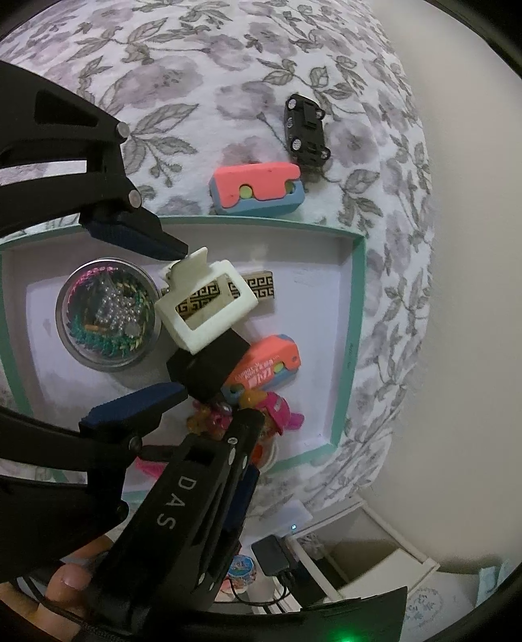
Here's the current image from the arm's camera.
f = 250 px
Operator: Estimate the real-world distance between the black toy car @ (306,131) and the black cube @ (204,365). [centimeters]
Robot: 20.0 cm
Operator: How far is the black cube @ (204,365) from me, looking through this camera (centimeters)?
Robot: 14.8 cm
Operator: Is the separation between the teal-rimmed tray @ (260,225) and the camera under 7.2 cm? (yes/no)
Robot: no
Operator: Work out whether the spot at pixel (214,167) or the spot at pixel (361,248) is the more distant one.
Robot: the spot at pixel (361,248)
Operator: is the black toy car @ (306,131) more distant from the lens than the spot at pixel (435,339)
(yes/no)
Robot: no
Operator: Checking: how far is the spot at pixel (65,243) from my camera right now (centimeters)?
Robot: 13.3 cm
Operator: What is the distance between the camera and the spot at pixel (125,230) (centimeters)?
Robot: 7.3 cm
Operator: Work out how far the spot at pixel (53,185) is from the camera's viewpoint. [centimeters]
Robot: 4.0 cm
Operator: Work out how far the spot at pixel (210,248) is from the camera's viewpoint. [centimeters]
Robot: 17.3 cm
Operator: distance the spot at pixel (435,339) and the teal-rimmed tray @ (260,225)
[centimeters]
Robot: 32.9 cm
